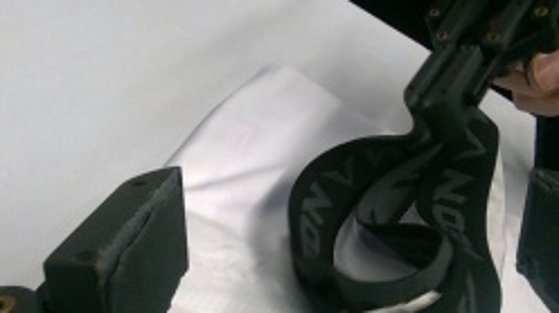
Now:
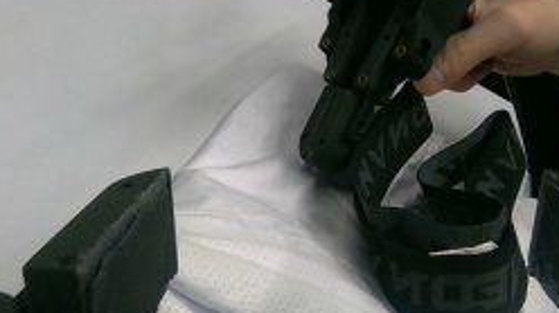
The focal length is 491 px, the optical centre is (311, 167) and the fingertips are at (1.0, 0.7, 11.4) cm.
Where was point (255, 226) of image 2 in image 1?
[211, 266]
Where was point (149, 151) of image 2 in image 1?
[111, 166]
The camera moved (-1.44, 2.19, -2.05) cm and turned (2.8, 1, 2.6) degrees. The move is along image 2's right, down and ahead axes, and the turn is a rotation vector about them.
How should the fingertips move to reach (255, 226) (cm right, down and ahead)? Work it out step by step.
Same point in image 1: (211, 266)
Lens distortion: small
With the camera's turn undone = (211, 266) rotated by (-2.8, -1, -2.6) degrees = (206, 296)
Shift in y = 296 − 226 = 70 px
Pixels from centre = 296 − 167 = 129 px
Depth = (focal length × move down − pixels from centre × move ahead) / shift = (491 × 2.19 − 129 × (-2.05)) / 70 = (1075.29 − (-264.45)) / 70 = 1339.74 / 70 = 19.1 cm
Right of the camera = (x − centre x) × depth / focal length = (255 − 311) × 19.1 / 491 = -2.2 cm
Down from the camera = (y − centre y) × depth / focal length = (226 − 167) × 19.1 / 491 = 2.3 cm
Offset = (right, down, depth) − fingertips = (-2.2, 2.3, 19.1) − (1.0, 0.7, 11.4) = (-3.2, 1.6, 7.7) cm
Is that point where the fingertips would close? no
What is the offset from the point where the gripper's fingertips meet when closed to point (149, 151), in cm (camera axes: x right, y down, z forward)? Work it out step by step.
Same point in image 1: (111, 166)
Lens distortion: small
With the camera's turn undone = (111, 166) rotated by (-2.8, -1, -2.6) degrees = (101, 199)
Shift in x = 101 − 149 = -48 px
Pixels from centre = 101 − 311 = -210 px
Depth = (focal length × move right − pixels from centre × move ahead) / shift = (491 × (-1.44) − (-210) × (-2.05)) / (-48) = (-707.04 − 430.5) / (-48) = -1137.54 / (-48) = 23.7 cm
Right of the camera = (x − centre x) × depth / focal length = (149 − 311) × 23.7 / 491 = -7.8 cm
Down from the camera = (y − centre y) × depth / focal length = (151 − 167) × 23.7 / 491 = -0.8 cm
Offset = (right, down, depth) − fingertips = (-7.8, -0.8, 23.7) − (1.0, 0.7, 11.4) = (-8.8, -1.5, 12.3) cm
Is that point where the fingertips would close? no
